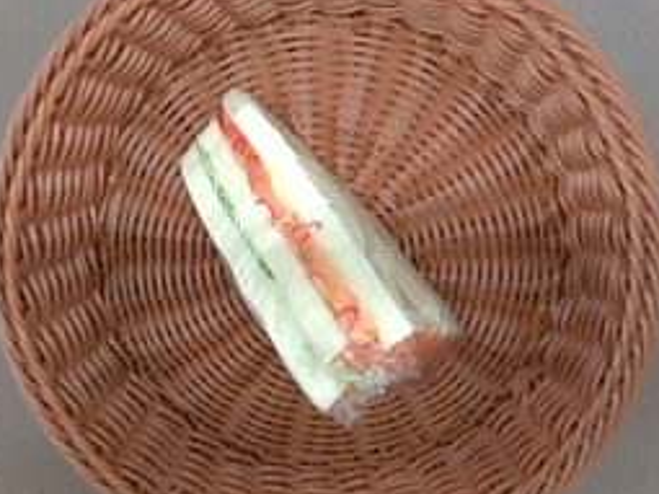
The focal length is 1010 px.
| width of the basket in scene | 28.8 centimetres |
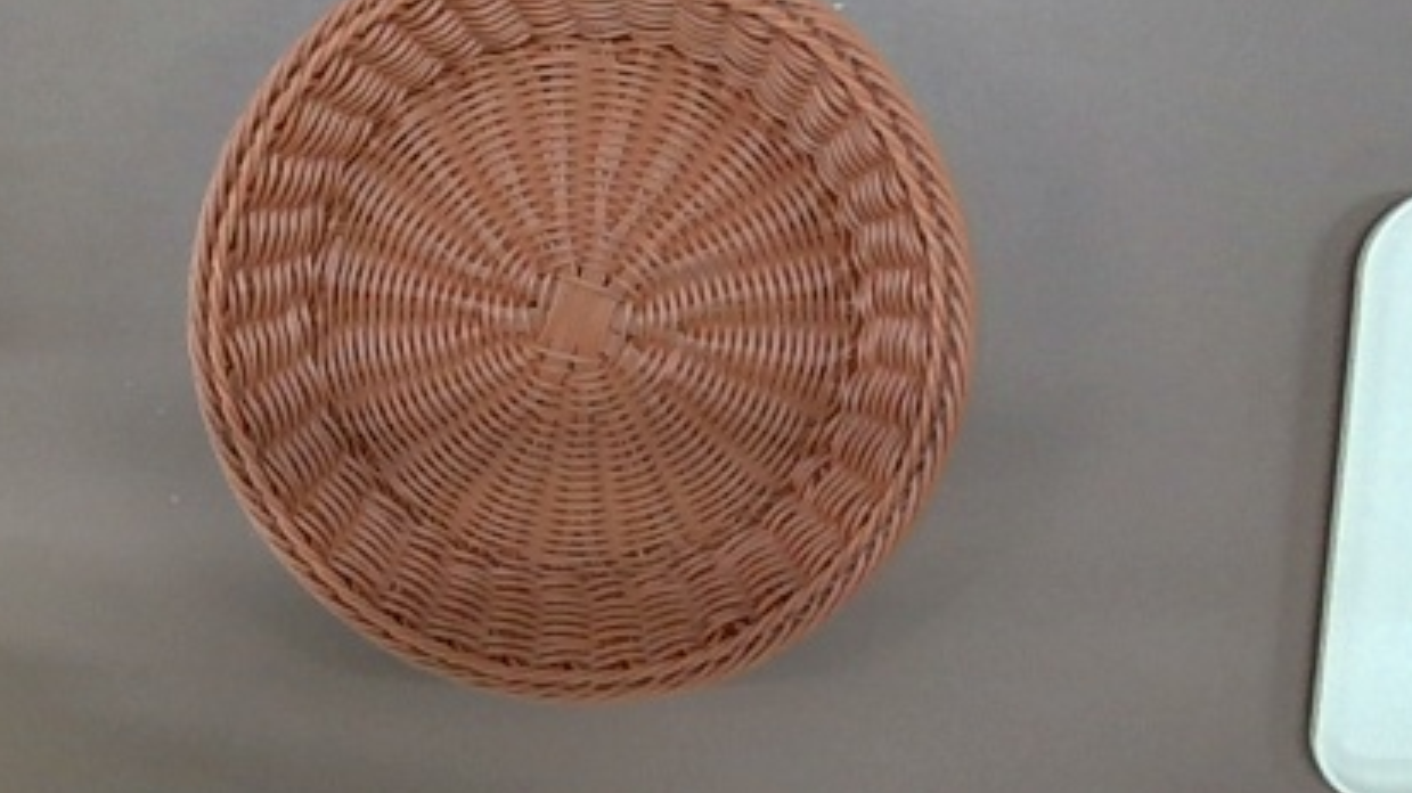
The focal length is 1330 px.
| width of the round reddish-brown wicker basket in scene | 28.7 centimetres |
